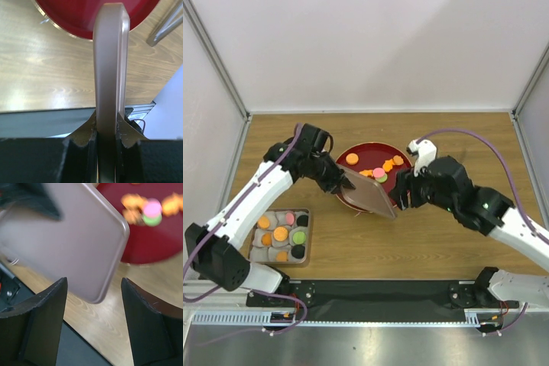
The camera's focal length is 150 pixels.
[request] distance left right from fingers to the plate at [72, 19]? A rough figure will do.
[reply] Left: 0.06 m.
[request] tool tip to the lid at [110, 68], distance please
A rough figure will do.
[reply] ~0.08 m.
[request] With 0.1 m more along my pointing direction, would I still be short of the plate at [72, 19]?
[reply] Yes.
